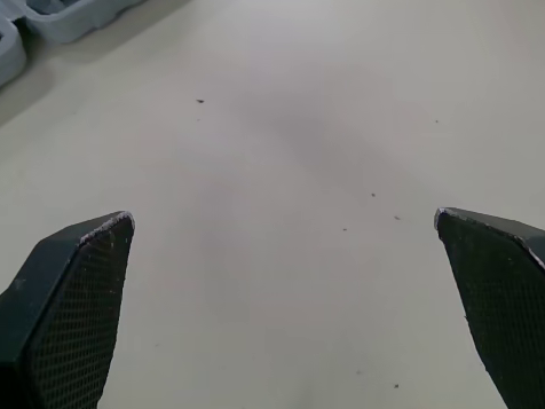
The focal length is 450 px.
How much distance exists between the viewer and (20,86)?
211 mm

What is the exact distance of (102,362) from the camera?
80 mm

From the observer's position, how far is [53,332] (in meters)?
0.061

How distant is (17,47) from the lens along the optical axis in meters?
0.208

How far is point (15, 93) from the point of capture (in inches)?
8.23

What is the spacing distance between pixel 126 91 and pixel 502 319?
7.28 inches

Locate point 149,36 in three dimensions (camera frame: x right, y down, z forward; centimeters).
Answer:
(-6.3, -8.6, 22.4)

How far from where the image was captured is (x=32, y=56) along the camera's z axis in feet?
0.717

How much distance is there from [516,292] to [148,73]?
188mm

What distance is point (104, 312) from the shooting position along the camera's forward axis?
8.1 centimetres

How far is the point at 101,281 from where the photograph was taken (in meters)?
0.079

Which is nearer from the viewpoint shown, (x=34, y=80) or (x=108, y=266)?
(x=108, y=266)

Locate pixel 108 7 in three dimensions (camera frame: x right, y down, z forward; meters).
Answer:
(-0.085, -0.102, 0.224)

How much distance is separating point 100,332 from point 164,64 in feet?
0.548

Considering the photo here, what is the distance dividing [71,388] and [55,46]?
0.677 feet

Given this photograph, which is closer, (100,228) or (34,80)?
(100,228)

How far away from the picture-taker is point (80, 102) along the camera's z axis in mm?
207

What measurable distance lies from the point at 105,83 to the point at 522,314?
198 mm

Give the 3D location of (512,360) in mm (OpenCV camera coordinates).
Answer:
(40, 26, 77)

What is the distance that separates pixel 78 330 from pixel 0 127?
17.3cm
